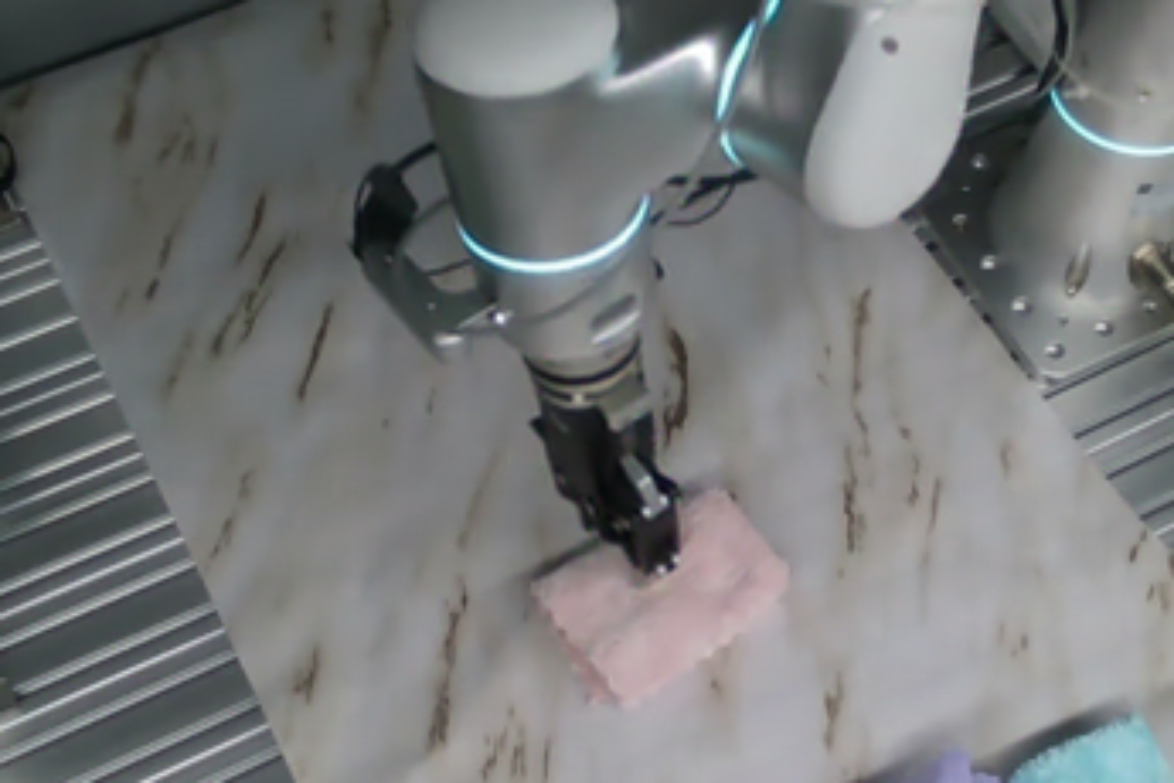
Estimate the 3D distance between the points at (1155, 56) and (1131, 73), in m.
0.02
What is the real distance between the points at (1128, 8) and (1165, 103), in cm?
7.8
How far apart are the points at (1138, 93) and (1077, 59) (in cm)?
5.0
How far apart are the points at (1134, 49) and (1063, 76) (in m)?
0.08
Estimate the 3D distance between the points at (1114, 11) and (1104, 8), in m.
0.009
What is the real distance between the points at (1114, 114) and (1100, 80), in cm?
2.7
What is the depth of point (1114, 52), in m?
1.02
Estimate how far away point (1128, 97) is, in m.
1.04
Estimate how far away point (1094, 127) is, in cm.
108.0
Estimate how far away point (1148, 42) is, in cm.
99.9
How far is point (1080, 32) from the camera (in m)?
1.04
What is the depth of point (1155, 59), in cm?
100.8
